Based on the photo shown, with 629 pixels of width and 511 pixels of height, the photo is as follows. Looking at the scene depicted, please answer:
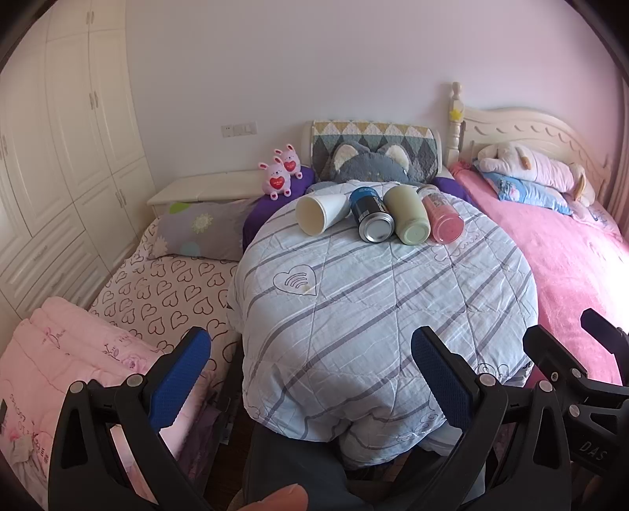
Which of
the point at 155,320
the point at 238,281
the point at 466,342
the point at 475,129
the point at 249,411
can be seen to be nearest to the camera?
the point at 466,342

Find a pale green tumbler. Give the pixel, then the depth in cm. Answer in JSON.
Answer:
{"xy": [407, 219], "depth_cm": 39.0}

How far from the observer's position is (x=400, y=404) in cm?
22.2

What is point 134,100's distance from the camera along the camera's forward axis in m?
1.258

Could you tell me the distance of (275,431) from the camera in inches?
12.61

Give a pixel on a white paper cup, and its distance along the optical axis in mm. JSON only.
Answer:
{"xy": [320, 214], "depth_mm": 414}

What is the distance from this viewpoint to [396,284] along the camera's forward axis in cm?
34.0

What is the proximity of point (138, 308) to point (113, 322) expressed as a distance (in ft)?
0.529

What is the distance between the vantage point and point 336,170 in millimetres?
1103

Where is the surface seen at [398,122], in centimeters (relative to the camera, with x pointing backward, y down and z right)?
(-115.9, -77.4, 50.9)

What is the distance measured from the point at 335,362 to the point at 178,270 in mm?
1056

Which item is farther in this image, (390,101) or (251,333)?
(390,101)

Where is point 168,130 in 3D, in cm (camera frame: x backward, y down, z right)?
(-142.9, -97.5, -107.4)

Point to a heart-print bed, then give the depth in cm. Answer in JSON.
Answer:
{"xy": [157, 287], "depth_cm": 98.8}

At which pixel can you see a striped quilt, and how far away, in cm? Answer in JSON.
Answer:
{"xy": [374, 291], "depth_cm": 33.3}

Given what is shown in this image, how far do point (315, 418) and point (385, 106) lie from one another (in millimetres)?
1424

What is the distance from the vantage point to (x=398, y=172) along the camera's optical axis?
1.025 meters

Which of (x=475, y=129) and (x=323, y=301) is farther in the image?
(x=475, y=129)

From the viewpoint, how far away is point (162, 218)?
1.225 metres

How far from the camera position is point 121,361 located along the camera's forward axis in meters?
0.481

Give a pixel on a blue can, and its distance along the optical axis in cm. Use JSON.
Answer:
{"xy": [372, 219], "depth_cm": 39.4}

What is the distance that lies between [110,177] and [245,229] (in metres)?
1.430

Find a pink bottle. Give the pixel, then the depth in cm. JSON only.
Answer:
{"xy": [442, 220], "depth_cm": 38.3}
